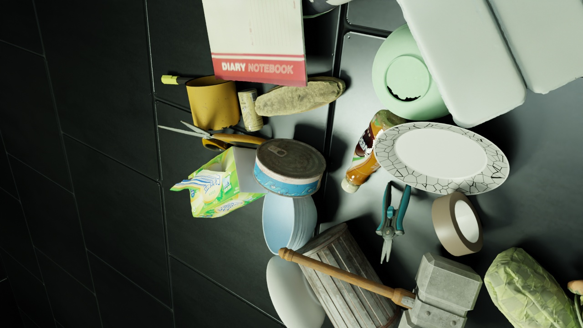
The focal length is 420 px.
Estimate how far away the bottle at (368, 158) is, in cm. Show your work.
Edge pixels: (392, 112), (346, 192)
Real size across the view ≈ 15.5 cm
Apparent size = sqrt((392 - 346)^2 + (192 - 112)^2) = 92 px
Depth = focal length * real size / apparent size = 420 * 15.5 / 92 = 70.8 cm
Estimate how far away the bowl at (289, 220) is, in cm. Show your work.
Edge pixels: (276, 194), (276, 254)
Real size across the view ≈ 12.1 cm
Apparent size = 254 - 194 = 60 px
Depth = focal length * real size / apparent size = 420 * 12.1 / 60 = 84.7 cm
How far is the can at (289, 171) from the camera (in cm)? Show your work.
Edge pixels: (254, 167), (326, 167)
Real size across the view ≈ 13.3 cm
Apparent size = 326 - 254 = 72 px
Depth = focal length * real size / apparent size = 420 * 13.3 / 72 = 77.6 cm
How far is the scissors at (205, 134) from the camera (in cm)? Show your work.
Edge pixels: (158, 125), (265, 140)
Real size across the view ≈ 21.8 cm
Apparent size = sqrt((265 - 158)^2 + (140 - 125)^2) = 108 px
Depth = focal length * real size / apparent size = 420 * 21.8 / 108 = 84.8 cm
